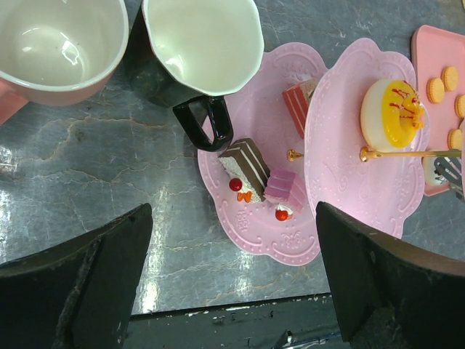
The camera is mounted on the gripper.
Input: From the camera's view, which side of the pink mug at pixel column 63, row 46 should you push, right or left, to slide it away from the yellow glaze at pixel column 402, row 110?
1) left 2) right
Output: 2
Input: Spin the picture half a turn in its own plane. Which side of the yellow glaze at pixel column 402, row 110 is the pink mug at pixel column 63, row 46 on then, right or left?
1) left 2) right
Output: 2
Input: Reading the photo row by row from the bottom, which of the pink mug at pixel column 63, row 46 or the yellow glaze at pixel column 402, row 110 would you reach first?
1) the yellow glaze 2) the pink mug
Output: 1
